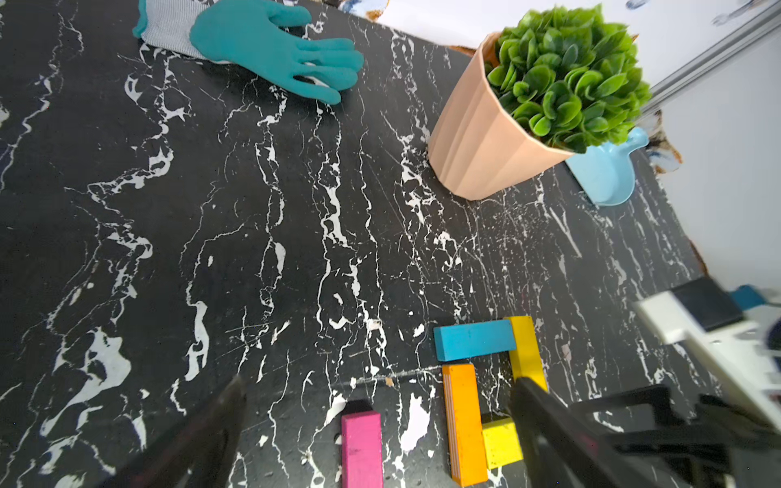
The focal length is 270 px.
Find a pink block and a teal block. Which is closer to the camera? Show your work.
Pink block: pixel (362, 432), depth ~ 21.2 cm
Teal block: pixel (462, 341), depth ~ 26.8 cm
Compare the depths: 21.2 < 26.8
Closer to the camera: pink block
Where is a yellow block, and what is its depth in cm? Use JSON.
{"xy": [500, 436], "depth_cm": 25.1}
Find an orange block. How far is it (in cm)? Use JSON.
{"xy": [465, 428], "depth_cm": 24.1}
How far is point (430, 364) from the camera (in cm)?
26.3
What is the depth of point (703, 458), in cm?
14.4
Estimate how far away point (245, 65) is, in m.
0.275
